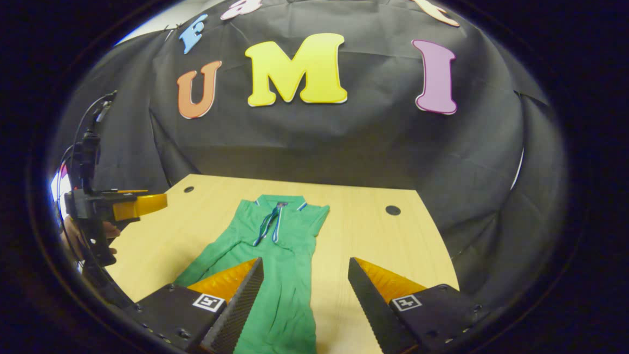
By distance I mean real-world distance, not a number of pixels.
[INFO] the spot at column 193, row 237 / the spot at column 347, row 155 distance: 0.59 metres
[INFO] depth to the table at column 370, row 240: 0.42 metres
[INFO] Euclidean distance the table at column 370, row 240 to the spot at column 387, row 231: 0.07 metres
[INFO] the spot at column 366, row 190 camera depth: 0.66 metres
